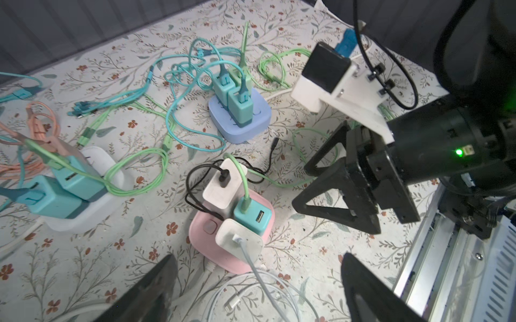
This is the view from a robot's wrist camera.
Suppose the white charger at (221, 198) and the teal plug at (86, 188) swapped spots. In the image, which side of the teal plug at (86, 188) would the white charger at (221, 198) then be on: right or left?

left

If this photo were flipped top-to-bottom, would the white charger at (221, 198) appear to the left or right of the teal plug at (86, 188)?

right

